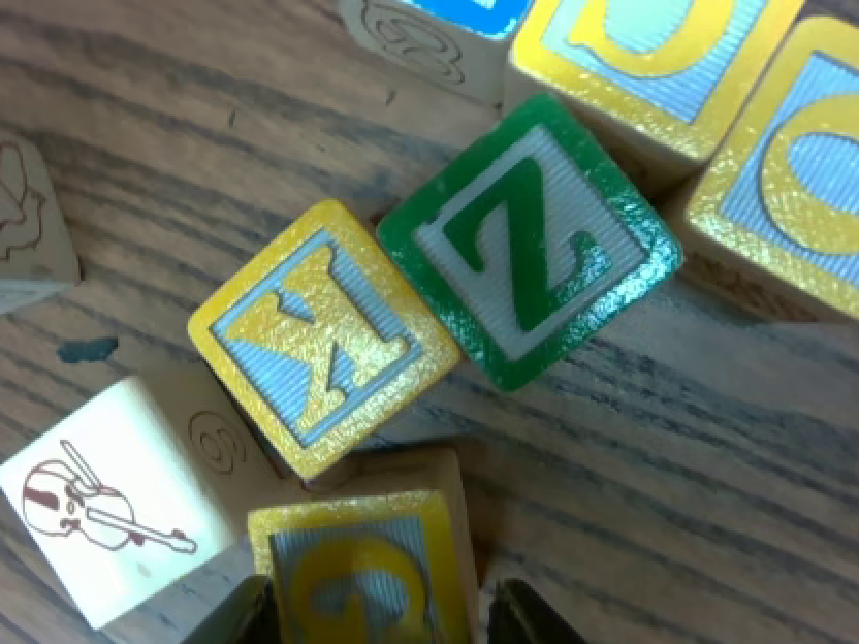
(1) Hauling the pale wooden block at pixel 135,486 over to the green-printed cube at pixel 531,244, which side of the pale wooden block at pixel 135,486 is the leading side, right or left?
Solution: Right
(2) Shove the green-printed cube at pixel 531,244 away from the pale wooden block at pixel 135,486: does it go right or left in this picture?
Solution: Right
